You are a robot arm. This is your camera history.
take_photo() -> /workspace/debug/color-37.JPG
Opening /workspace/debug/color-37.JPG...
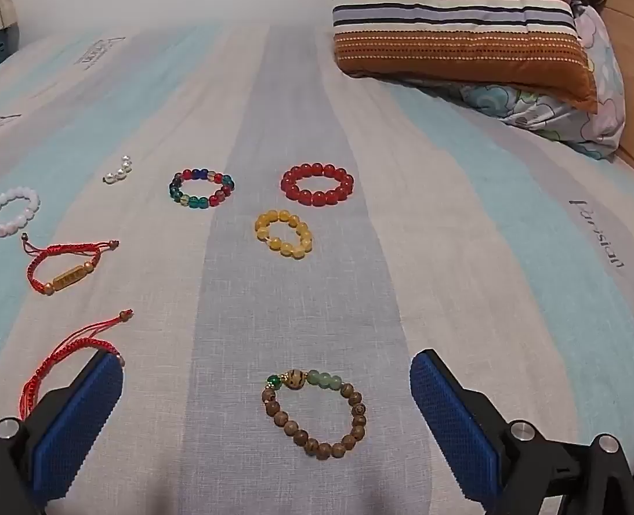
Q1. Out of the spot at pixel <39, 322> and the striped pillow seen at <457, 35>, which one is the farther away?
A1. The striped pillow seen at <457, 35>

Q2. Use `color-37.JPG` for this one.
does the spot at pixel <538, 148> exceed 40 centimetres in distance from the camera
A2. Yes

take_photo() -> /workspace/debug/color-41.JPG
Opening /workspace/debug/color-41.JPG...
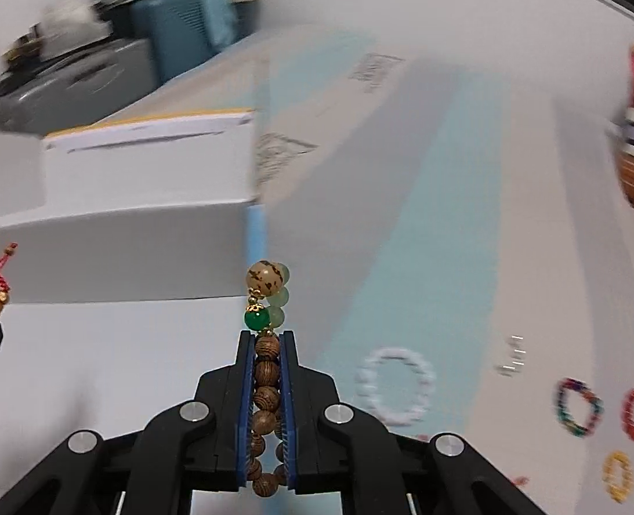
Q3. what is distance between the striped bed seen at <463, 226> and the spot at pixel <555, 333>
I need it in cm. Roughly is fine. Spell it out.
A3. Twenty centimetres

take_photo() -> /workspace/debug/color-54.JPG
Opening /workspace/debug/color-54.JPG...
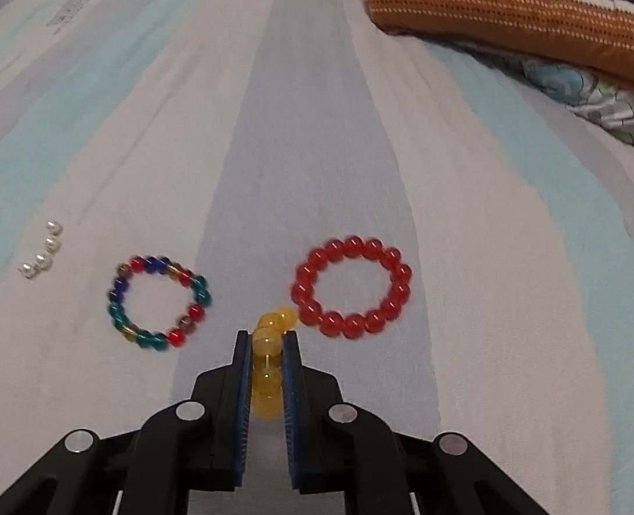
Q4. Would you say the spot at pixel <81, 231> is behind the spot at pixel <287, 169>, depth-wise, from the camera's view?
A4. No

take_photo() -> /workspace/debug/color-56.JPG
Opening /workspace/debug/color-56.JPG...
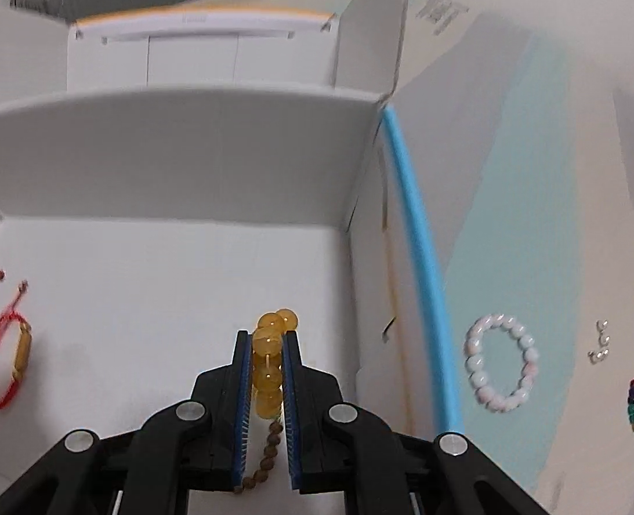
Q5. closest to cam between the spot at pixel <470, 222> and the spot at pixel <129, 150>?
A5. The spot at pixel <129, 150>

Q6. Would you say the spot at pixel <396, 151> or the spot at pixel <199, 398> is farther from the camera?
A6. The spot at pixel <396, 151>

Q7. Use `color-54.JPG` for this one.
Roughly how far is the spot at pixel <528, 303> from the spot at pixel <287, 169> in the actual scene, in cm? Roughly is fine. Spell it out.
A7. Twenty-two centimetres

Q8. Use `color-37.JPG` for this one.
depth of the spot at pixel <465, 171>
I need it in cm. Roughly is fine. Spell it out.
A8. Forty-five centimetres

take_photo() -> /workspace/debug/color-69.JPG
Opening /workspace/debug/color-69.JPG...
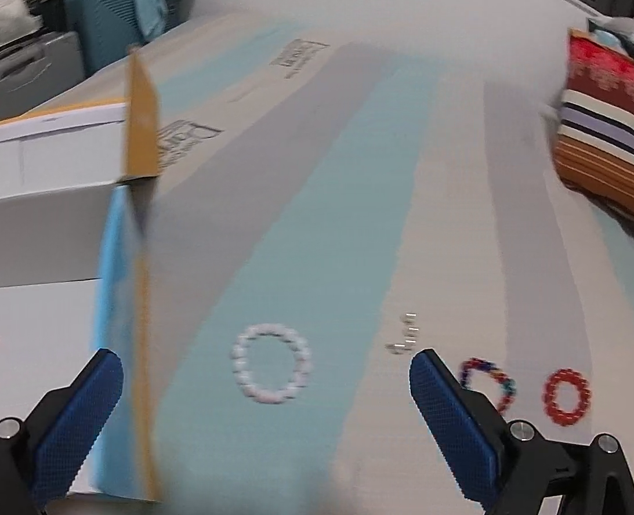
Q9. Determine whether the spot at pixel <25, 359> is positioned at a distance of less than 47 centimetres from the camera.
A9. Yes

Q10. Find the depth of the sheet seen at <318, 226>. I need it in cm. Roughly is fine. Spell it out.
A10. Forty-three centimetres

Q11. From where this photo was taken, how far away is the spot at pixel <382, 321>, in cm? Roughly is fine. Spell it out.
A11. Thirty-five centimetres

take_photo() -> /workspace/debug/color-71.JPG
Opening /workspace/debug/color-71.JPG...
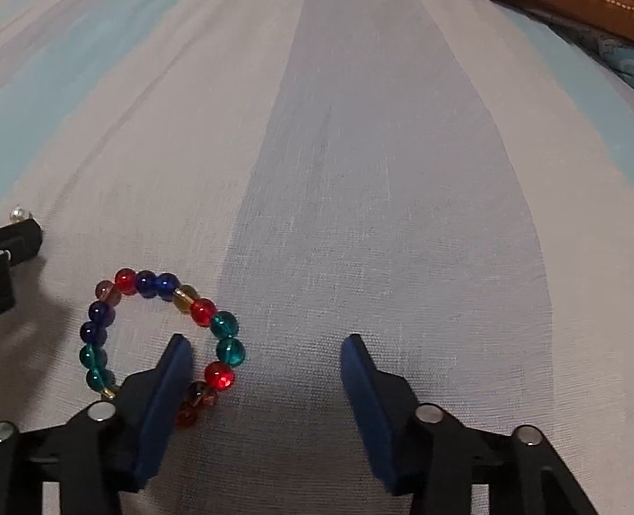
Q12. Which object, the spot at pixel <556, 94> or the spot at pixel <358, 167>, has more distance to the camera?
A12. The spot at pixel <556, 94>

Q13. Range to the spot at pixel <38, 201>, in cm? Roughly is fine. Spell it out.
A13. Fifteen centimetres

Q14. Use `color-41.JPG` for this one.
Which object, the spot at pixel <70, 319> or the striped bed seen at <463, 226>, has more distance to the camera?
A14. The striped bed seen at <463, 226>

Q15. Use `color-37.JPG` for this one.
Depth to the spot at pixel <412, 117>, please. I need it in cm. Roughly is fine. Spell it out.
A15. Sixty-one centimetres

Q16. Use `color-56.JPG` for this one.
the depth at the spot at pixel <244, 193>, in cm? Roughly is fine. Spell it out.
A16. Twenty-five centimetres

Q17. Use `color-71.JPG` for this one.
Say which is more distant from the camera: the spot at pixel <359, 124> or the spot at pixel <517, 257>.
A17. The spot at pixel <359, 124>

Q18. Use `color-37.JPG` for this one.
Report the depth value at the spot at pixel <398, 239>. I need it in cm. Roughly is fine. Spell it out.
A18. Thirty-two centimetres

